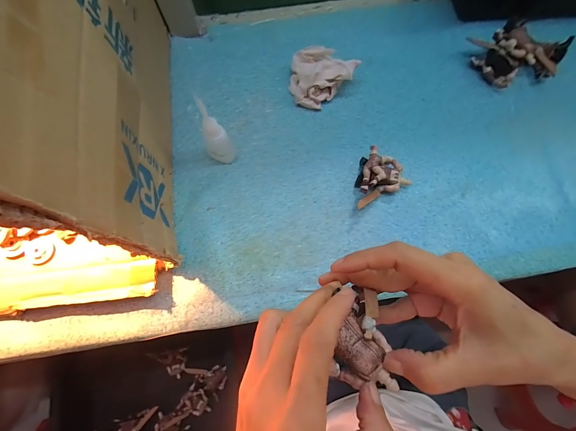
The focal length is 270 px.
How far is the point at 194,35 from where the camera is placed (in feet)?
1.266

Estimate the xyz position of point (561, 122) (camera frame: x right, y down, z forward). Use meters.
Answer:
(0.359, -0.122, 0.350)

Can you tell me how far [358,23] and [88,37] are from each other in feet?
1.176

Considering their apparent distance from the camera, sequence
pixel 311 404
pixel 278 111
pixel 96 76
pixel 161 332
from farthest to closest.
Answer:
pixel 278 111 > pixel 161 332 > pixel 96 76 > pixel 311 404

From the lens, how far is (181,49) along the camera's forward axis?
0.379m

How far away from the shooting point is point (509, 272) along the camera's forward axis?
0.290 metres

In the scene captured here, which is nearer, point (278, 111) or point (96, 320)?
point (96, 320)

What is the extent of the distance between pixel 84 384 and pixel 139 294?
38.7 cm

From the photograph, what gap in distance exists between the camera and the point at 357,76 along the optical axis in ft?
1.212

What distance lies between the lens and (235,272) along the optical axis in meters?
0.290

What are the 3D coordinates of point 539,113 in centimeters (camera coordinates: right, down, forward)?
(32.9, -13.3, 34.9)

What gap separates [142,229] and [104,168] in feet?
0.188

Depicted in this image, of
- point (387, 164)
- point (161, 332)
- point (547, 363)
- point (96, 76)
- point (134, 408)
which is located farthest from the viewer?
point (134, 408)

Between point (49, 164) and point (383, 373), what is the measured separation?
0.692ft

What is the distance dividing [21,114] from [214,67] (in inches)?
11.67

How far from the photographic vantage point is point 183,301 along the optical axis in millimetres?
282

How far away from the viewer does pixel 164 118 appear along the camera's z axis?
33.0 cm

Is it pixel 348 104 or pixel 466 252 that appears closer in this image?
pixel 466 252

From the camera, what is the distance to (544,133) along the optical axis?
0.343 metres

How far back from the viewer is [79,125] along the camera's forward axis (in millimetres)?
161

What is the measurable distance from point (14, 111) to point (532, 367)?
0.280 m

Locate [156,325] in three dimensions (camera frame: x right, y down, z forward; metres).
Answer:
(-0.136, 0.114, 0.275)

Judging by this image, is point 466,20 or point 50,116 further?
point 466,20
